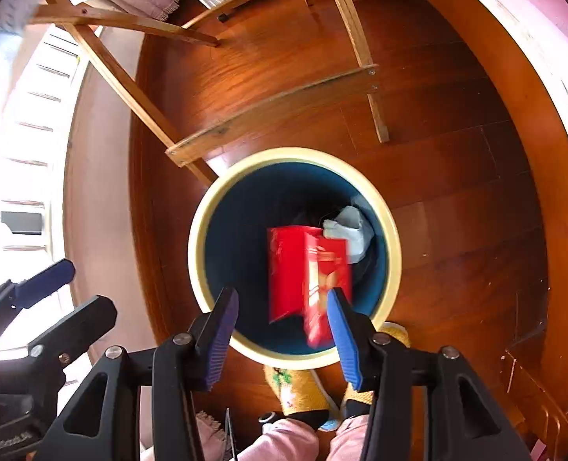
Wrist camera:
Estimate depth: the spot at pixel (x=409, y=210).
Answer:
about 40.7 centimeters
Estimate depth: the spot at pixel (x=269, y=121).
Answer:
about 36.7 centimeters
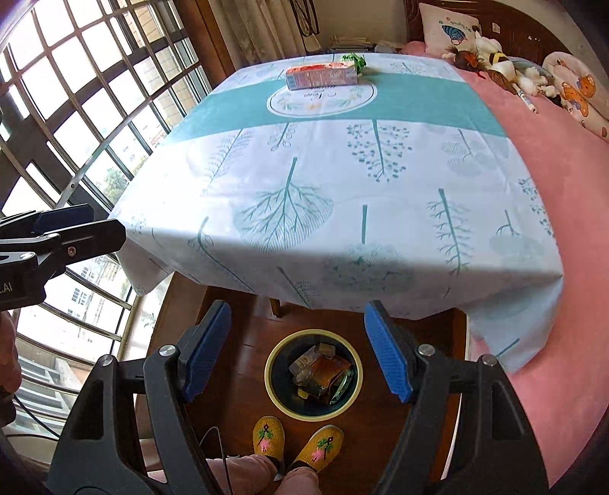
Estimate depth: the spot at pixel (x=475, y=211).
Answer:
about 17.8 centimeters
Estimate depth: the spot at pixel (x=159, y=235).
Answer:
about 26.0 centimeters
